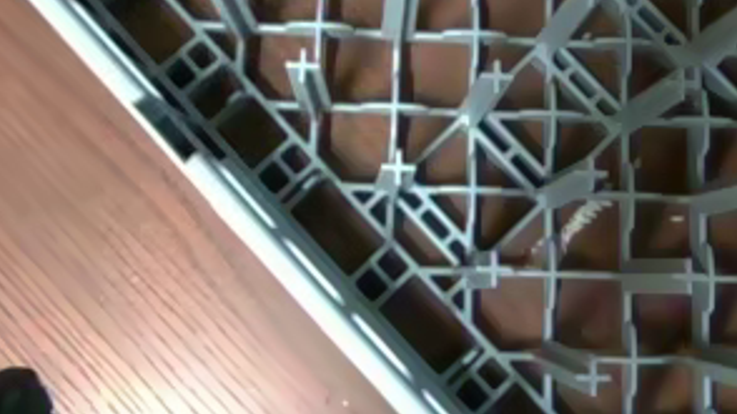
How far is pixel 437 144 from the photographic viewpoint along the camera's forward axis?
1.271 feet

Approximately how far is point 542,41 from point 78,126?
0.748ft

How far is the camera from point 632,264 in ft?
1.266

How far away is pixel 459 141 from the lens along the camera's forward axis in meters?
0.388

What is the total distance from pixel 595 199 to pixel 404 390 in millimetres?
153

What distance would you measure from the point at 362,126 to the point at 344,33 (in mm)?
46

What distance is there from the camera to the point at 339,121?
39.1 cm

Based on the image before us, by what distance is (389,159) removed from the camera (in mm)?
387

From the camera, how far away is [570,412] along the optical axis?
1.244ft

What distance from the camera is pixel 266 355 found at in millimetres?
390

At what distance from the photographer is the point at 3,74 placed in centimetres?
40.1

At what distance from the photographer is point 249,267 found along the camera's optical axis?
39.3 cm

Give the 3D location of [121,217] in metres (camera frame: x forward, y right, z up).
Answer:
(0.396, -0.116, -0.004)

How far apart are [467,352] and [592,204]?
92mm

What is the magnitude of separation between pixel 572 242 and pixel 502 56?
96 mm

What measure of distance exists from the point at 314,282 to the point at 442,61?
0.148 meters

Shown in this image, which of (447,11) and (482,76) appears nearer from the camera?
(482,76)

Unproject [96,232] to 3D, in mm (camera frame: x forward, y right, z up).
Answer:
(395, -127, -11)

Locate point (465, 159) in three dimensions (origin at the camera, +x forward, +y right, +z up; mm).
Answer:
(387, 47, 23)
